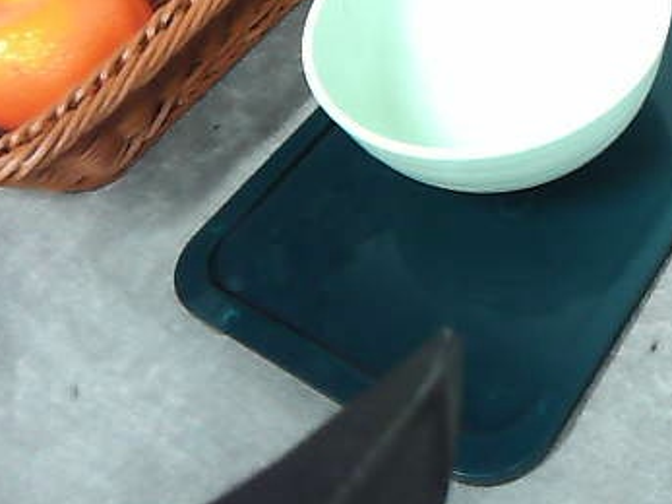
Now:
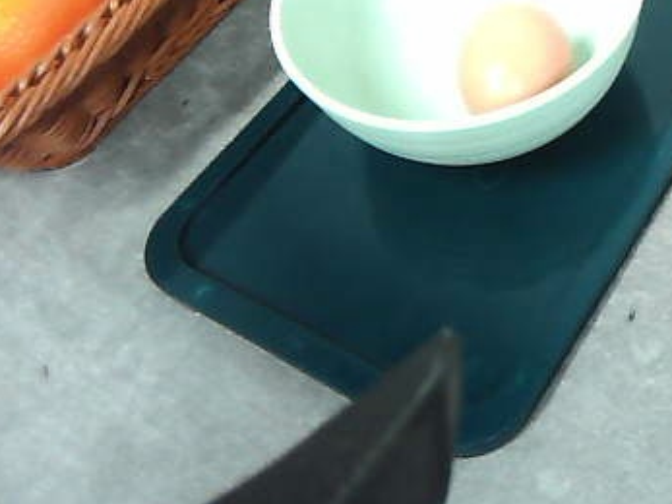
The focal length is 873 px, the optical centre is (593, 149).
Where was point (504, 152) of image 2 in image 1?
[527, 181]
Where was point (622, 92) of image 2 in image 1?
[646, 123]
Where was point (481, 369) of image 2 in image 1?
[503, 397]
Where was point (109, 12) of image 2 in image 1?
[146, 39]
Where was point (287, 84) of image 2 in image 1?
[317, 110]
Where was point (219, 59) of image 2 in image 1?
[251, 84]
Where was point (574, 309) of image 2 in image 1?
[596, 338]
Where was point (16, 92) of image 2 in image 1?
[54, 116]
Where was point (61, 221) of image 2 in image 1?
[93, 243]
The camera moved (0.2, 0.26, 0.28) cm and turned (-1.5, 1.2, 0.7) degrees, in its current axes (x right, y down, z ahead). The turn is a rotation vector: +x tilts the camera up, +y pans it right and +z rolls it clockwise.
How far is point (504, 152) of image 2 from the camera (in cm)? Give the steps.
Same point in image 1: (527, 181)
Lens distortion: small
With the camera's turn undone = (527, 181) rotated by (1.5, -1.2, -0.7) degrees = (509, 159)
Disparity in y = 159 - 152 = 7 px, too small to triangulate
Depth by eye: about 29.9 cm
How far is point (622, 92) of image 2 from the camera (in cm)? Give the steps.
Same point in image 1: (646, 123)
Lens distortion: small
With the camera's turn undone = (646, 123) rotated by (1.5, -1.2, -0.7) degrees = (627, 100)
Disparity in y = 100 - 92 = 8 px, too small to triangulate
Depth by eye: about 35.2 cm
